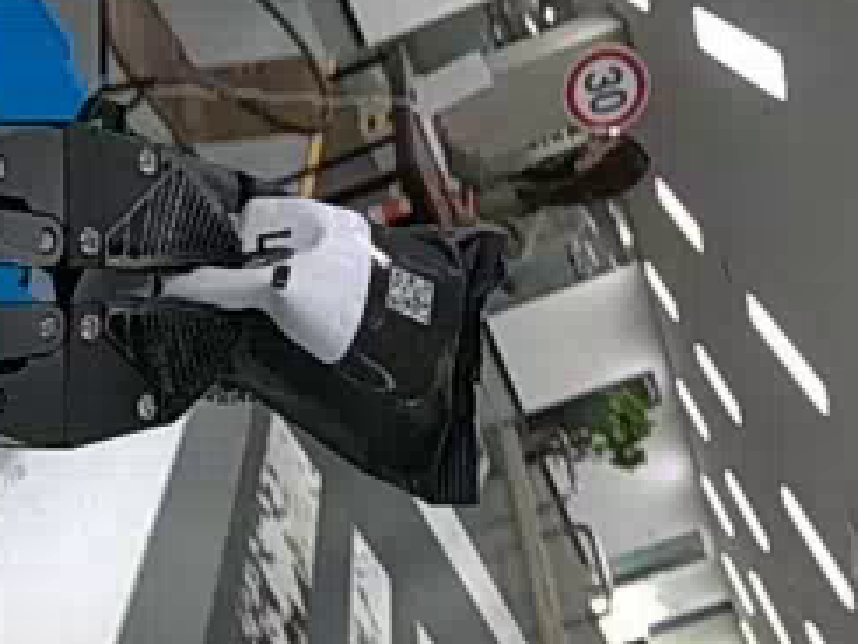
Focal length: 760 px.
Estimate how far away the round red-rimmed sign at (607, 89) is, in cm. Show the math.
Actual size: about 43.4 cm
Opposite edges: (565, 89), (649, 89)
Size in pixels = 649 - 565 = 84 px
Distance from the camera = focal length * actual size / size in pixels = 760 * 43.4 / 84 = 392.7 cm
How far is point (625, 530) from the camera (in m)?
8.61
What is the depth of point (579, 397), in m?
9.25
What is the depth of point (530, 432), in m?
9.12
